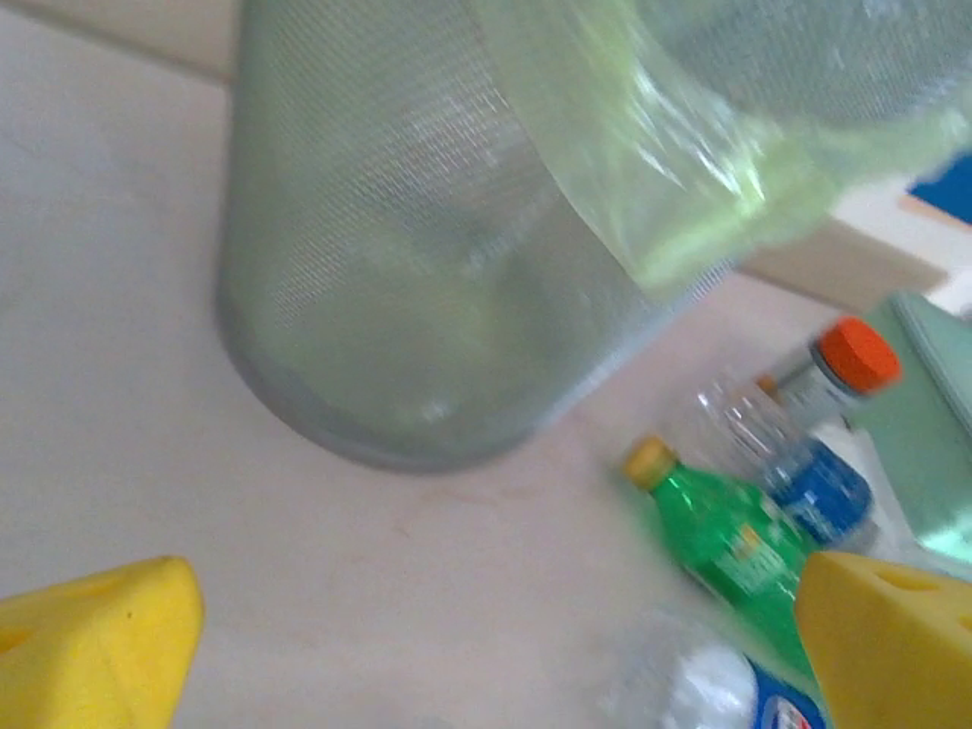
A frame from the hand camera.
Looking at the image, is the yellow cap at 649,462 situated on the gripper's left or right?
Right
how far till the fingertips are even with the yellow cap at 649,462
Answer in mm. A rough figure will do. Don't use digits.
Two hundred twelve millimetres
